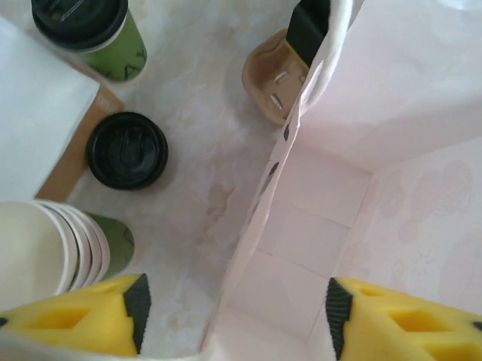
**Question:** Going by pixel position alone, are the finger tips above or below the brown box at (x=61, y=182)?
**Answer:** In the picture, the finger tips are below the brown box at (x=61, y=182).

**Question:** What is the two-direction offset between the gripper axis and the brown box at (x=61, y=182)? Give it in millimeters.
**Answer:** To center the brown box at (x=61, y=182) on the tool axis, the gripper moves 202 mm to the left and 75 mm down.

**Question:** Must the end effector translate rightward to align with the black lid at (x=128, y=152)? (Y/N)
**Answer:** N

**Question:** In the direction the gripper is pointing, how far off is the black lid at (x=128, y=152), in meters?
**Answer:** The black lid at (x=128, y=152): 0.259 m.

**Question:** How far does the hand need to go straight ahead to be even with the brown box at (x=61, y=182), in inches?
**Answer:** Looks like 9.1 in.

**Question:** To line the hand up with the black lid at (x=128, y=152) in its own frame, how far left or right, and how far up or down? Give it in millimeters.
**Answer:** Shift 130 mm to the left and 48 mm down.

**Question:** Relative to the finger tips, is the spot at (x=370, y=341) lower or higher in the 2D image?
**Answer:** The spot at (x=370, y=341) is lower in the 2D image.

